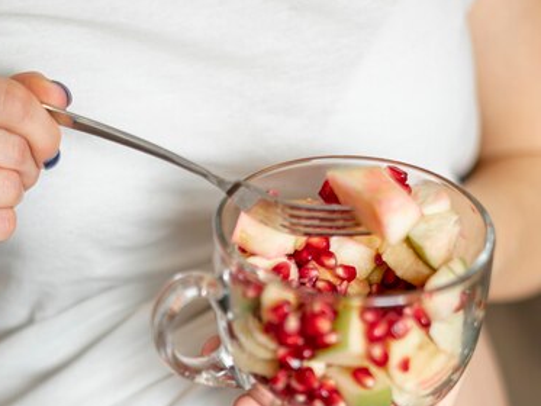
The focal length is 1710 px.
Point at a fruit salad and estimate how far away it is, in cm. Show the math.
Position in the image: (353, 302)
Edge pixels: (271, 392), (448, 197)
Size in the image = √((448 − 271)² + (392 − 197)²) = 263 px
Actual size ≈ 10.4 cm
Depth = focal length × actual size / size in the image = 1710 × 10.4 / 263 = 67.6 cm
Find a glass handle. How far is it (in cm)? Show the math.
Position in the image: (168, 318)
Edge pixels: (177, 274), (209, 384)
Size in the image = √((209 − 177)² + (384 − 274)²) = 115 px
Actual size ≈ 4.8 cm
Depth = focal length × actual size / size in the image = 1710 × 4.8 / 115 = 71.4 cm
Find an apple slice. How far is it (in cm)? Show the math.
Position in the image: (376, 200)
Edge pixels: (334, 168), (412, 226)
Size in the image = √((412 − 334)² + (226 − 168)²) = 97 px
Actual size ≈ 3.9 cm
Depth = focal length × actual size / size in the image = 1710 × 3.9 / 97 = 68.8 cm
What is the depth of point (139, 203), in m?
0.811
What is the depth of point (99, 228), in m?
0.810
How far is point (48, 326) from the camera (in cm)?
83.5
